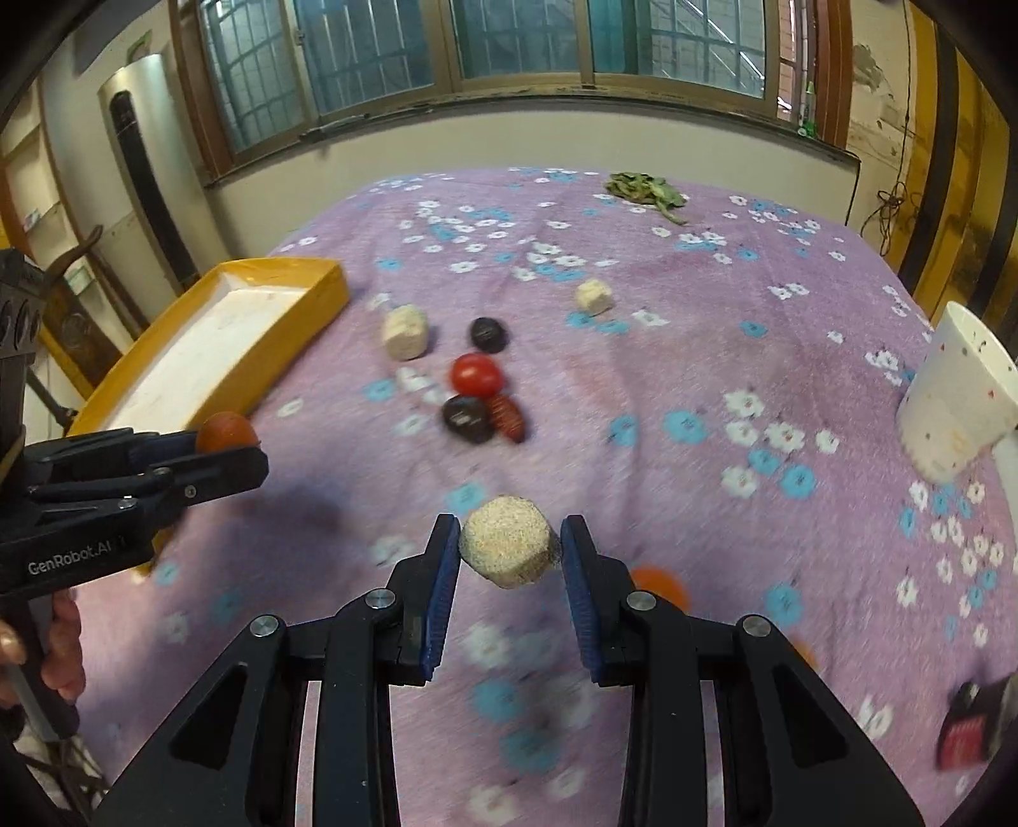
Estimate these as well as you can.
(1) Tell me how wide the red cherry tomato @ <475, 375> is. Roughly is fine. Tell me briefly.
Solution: It measures about 0.03 m.
